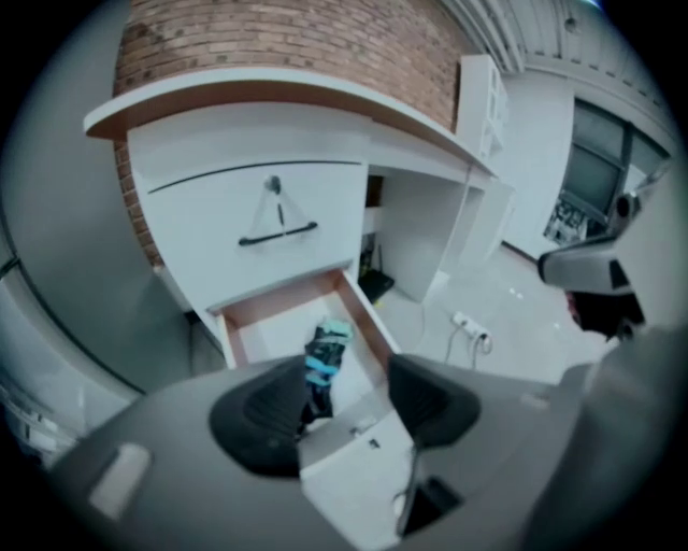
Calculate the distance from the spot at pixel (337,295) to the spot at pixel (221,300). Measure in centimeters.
29

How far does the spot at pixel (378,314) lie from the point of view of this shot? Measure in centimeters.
79

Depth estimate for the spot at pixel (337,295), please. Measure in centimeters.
45

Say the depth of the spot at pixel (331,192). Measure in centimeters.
23

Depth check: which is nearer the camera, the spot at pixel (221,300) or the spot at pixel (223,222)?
spot at pixel (223,222)

